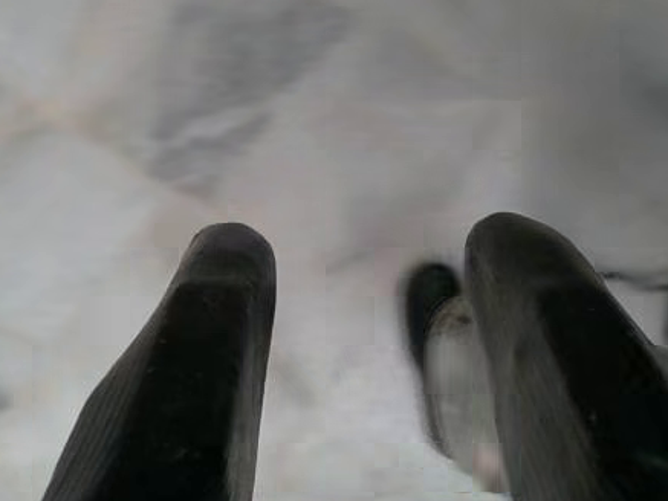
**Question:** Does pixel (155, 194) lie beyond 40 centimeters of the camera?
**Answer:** yes

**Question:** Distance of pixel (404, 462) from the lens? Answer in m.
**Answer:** 0.647 meters

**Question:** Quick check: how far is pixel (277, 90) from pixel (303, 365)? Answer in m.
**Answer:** 0.283 meters

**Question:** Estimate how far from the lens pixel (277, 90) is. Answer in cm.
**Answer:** 61.9 centimeters

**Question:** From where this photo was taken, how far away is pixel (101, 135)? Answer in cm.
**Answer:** 66.1 centimeters

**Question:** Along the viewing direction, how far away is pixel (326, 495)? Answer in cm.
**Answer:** 66.0 centimeters

